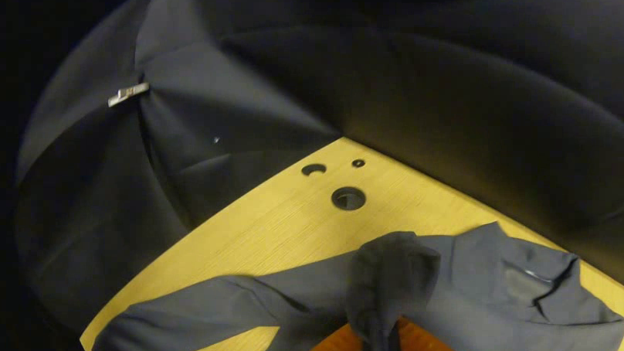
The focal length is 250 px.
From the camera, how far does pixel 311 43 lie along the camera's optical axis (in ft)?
1.05

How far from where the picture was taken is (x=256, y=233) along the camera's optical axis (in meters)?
0.36

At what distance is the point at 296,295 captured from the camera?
0.831 ft

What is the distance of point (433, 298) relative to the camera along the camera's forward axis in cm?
21.8

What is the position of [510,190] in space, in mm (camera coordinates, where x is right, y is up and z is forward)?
(261, -13, 253)

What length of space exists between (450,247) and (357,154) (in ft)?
0.92

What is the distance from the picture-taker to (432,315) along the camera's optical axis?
203 millimetres

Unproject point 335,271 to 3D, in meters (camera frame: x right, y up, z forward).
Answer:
(0.024, -0.128, 0.271)

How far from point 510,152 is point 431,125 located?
0.358 feet

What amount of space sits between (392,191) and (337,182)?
0.10 meters

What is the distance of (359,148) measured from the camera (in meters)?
0.50

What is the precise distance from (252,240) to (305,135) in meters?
0.31

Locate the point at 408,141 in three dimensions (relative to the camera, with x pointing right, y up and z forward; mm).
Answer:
(145, 64, 357)

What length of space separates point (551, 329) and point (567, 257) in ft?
0.46

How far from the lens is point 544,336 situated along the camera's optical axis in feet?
0.42

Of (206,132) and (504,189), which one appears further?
(206,132)

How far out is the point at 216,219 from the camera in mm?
395

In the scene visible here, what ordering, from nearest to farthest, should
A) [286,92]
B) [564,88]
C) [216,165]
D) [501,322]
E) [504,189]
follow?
1. [564,88]
2. [501,322]
3. [504,189]
4. [286,92]
5. [216,165]

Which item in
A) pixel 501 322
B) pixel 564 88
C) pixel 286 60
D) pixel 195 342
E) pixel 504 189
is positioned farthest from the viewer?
pixel 286 60

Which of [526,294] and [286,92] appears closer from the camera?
[526,294]

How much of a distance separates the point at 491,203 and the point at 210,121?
2.057 ft

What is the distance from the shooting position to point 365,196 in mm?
386

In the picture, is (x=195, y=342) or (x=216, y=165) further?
(x=216, y=165)
